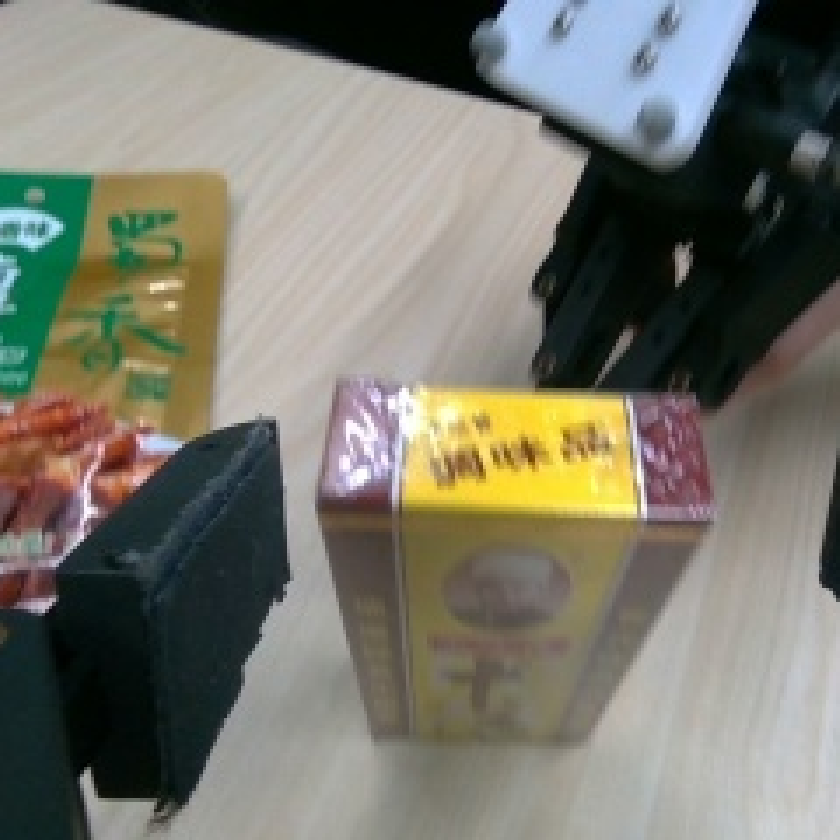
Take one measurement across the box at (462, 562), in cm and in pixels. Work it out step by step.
True size: about 5.6 cm
Edges: (331, 555), (677, 574)
Size in the image = sqrt((677 - 331)^2 + (574 - 555)^2) = 347 px
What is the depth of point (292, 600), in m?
0.23
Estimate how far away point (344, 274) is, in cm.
32.1
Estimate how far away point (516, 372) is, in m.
0.29
